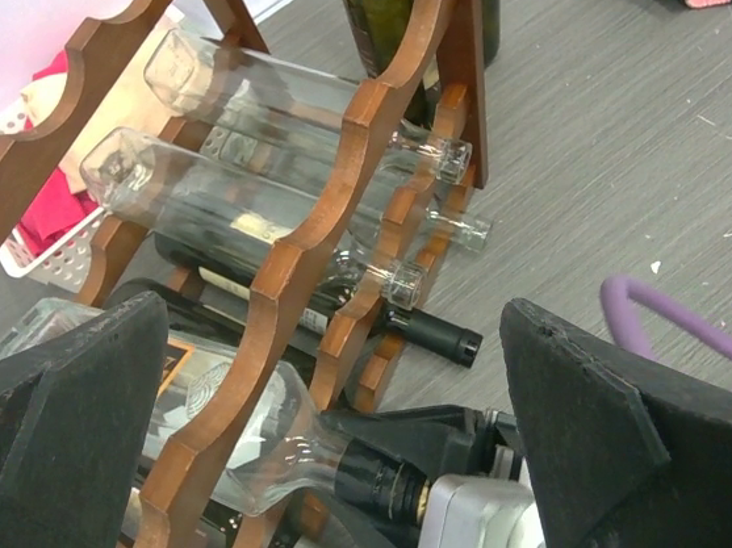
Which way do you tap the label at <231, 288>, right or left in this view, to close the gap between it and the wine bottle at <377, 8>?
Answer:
Right
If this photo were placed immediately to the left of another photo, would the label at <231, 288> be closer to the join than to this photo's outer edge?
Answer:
No
